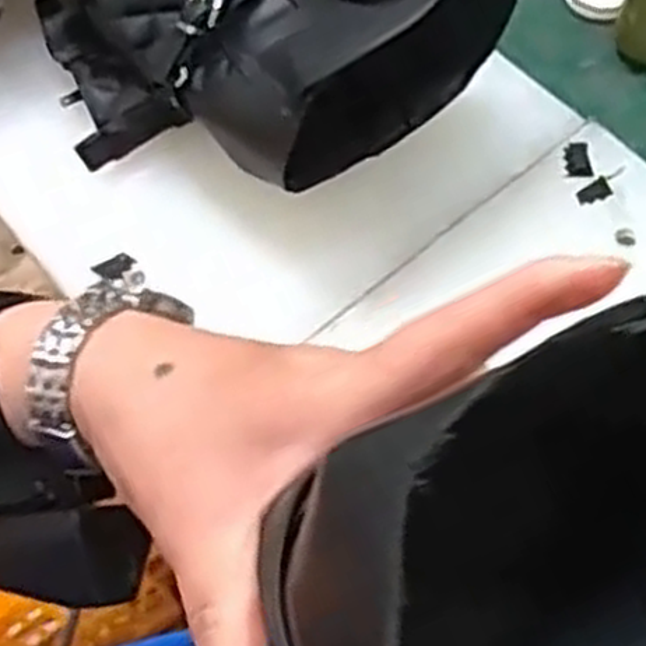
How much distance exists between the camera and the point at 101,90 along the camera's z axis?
539mm

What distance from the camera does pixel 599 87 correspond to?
23.29 inches

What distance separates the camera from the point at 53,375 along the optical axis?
29.4 centimetres

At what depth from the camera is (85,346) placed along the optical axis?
0.29 metres

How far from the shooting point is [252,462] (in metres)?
0.26

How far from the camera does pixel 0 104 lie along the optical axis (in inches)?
22.82

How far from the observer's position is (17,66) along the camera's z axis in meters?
0.59

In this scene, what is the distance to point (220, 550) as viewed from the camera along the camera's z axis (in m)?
0.25
